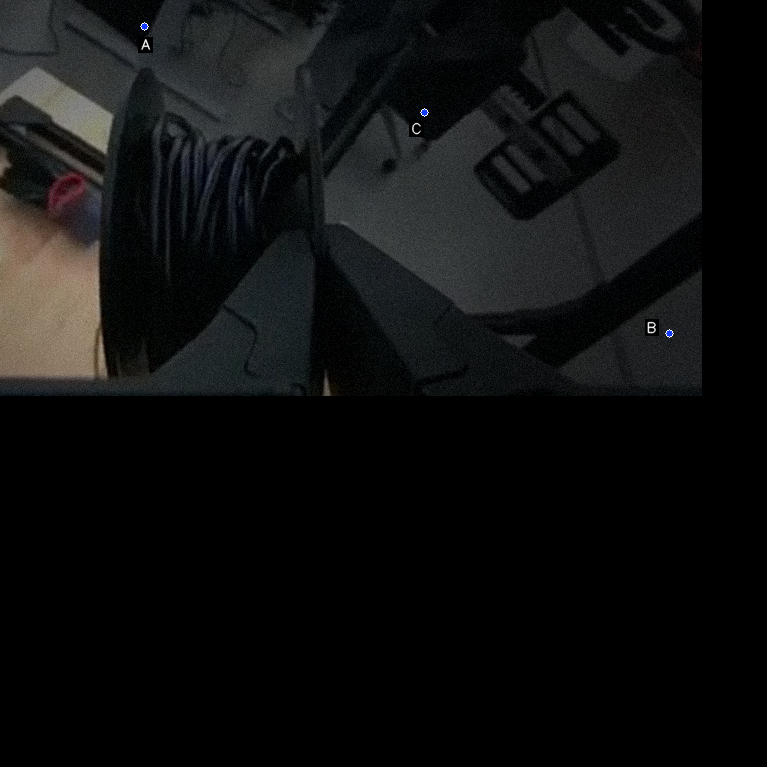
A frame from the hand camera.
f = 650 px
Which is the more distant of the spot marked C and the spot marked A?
The spot marked A
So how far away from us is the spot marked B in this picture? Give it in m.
3.28 m
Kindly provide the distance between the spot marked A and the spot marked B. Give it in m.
2.74 m
